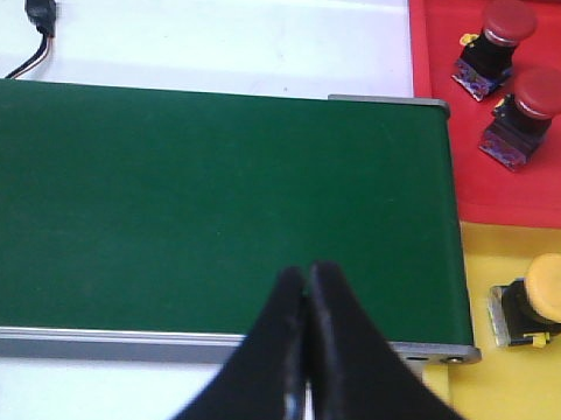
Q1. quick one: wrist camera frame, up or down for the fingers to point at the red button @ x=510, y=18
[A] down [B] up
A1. B

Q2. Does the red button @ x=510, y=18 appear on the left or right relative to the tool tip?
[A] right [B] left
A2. A

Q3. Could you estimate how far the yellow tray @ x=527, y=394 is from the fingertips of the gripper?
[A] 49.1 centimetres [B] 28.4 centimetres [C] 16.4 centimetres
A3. B

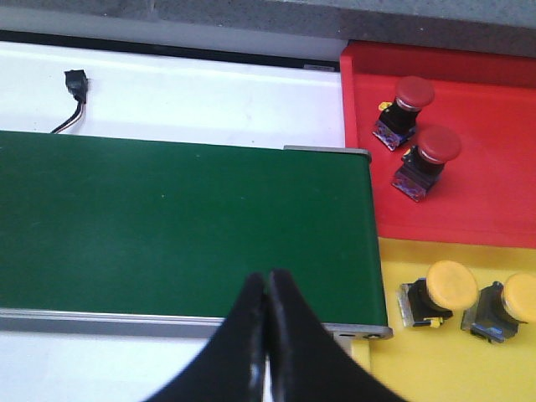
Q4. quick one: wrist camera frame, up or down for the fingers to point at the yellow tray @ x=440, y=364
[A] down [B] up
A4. A

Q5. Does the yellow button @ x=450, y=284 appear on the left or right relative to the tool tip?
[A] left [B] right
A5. B

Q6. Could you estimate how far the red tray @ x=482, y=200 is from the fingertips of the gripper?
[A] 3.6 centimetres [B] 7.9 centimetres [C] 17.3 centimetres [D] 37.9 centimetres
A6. D

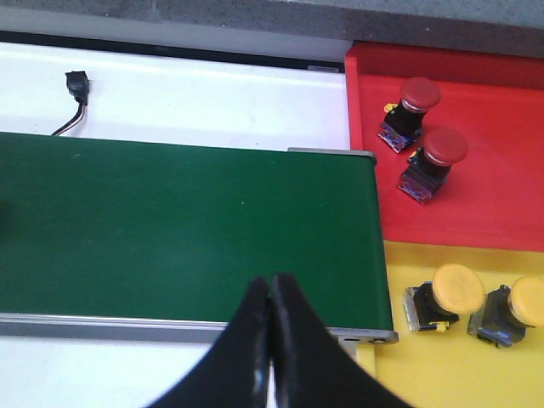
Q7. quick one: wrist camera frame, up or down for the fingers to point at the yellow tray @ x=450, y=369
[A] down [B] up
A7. A

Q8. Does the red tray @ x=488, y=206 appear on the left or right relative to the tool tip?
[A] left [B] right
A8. B

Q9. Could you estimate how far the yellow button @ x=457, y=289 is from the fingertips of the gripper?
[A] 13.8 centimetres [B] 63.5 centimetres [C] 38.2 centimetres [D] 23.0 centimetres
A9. D

